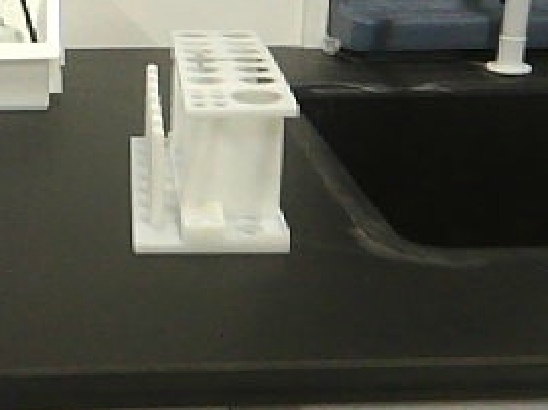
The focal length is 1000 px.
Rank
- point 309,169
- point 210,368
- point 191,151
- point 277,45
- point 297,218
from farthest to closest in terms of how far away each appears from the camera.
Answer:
point 277,45, point 309,169, point 297,218, point 191,151, point 210,368

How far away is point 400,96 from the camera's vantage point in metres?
1.041

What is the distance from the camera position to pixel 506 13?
109.7 cm

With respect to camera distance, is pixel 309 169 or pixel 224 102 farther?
pixel 309 169

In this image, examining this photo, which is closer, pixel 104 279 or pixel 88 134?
pixel 104 279

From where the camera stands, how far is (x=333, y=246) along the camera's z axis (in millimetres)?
650

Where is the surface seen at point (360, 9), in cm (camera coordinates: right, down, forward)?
(9.4, -21.8, 116.2)

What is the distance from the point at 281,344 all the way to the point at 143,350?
0.072 metres

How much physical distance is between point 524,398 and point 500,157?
571 mm

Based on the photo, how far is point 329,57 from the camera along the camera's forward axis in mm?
1156

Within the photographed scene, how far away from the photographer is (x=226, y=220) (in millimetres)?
653

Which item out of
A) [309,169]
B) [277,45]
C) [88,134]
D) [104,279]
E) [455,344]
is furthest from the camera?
[277,45]

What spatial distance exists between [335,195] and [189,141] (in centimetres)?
13.7

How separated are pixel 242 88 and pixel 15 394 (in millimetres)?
254

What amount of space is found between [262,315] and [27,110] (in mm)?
447

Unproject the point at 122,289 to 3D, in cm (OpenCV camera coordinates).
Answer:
(-8.7, 4.9, 57.6)

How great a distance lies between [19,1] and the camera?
3.244 ft

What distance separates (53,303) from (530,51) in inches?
30.23

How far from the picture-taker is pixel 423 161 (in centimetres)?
106.8

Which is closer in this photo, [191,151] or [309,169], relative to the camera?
[191,151]

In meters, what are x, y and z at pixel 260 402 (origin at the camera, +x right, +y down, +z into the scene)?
(-0.006, 0.101, 0.511)

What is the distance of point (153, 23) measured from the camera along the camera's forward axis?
1.186 metres

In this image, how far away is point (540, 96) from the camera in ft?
3.497
